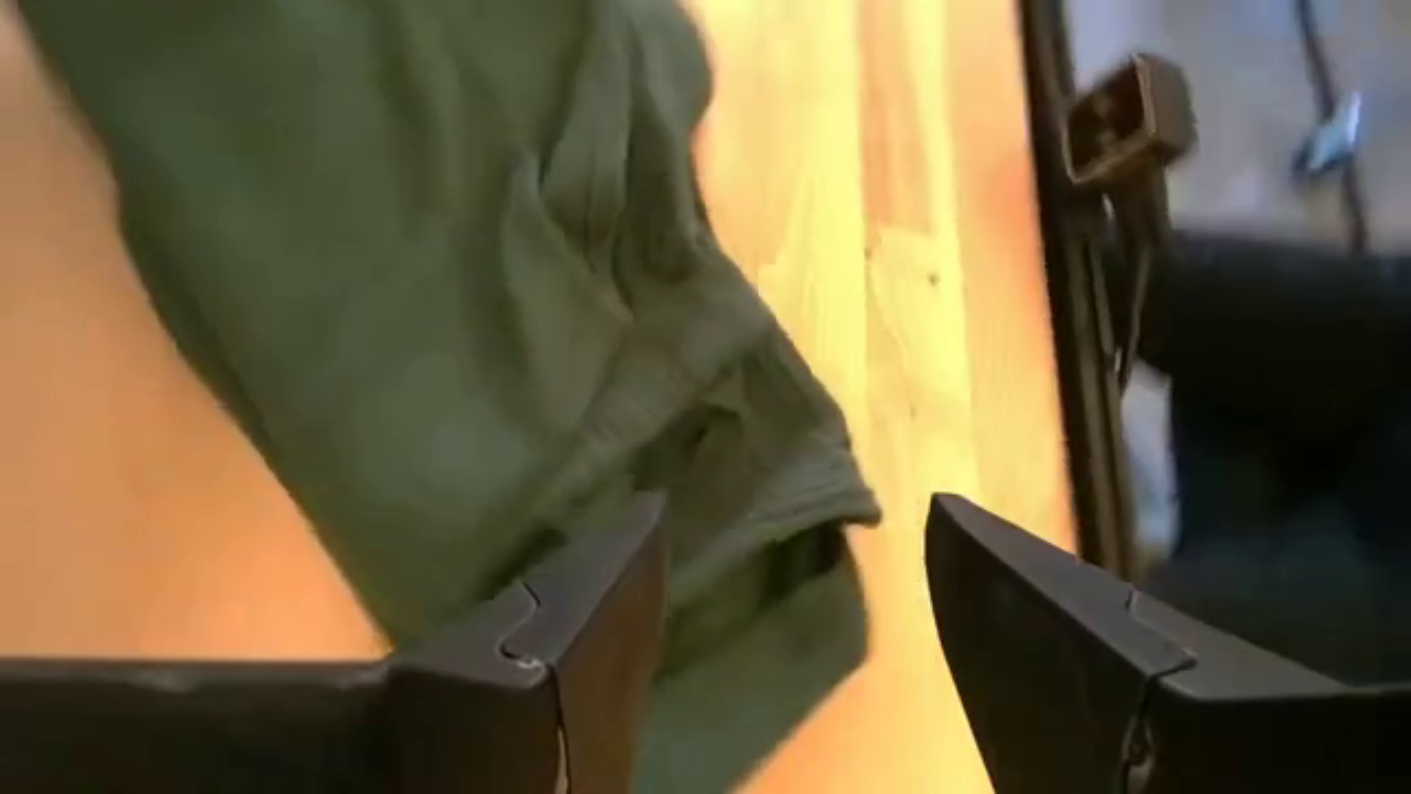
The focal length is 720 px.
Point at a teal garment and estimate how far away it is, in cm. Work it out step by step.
Location: (472, 327)
Opposite edges: (258, 447), (713, 240)
Span in pixels = √((713 − 258)² + (447 − 240)²) = 500 px
Physical span ≈ 16.3 cm
Depth = focal length × physical span ÷ span in pixels = 720 × 16.3 ÷ 500 = 23.5 cm
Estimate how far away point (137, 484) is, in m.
0.21
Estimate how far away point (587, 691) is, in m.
0.07
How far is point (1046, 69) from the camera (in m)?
0.37
